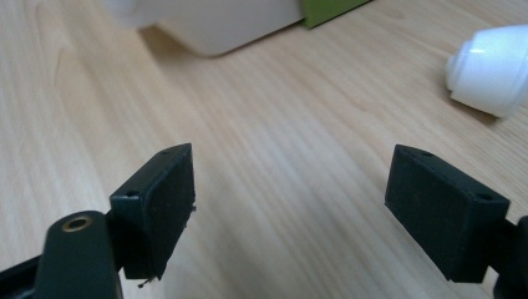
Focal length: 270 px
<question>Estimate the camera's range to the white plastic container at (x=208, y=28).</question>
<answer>Roughly 153 mm from the viewpoint.</answer>
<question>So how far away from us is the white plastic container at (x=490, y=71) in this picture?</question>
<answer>The camera is 140 mm from the white plastic container at (x=490, y=71).</answer>
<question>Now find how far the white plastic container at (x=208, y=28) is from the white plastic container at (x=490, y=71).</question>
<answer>roughly 152 mm</answer>
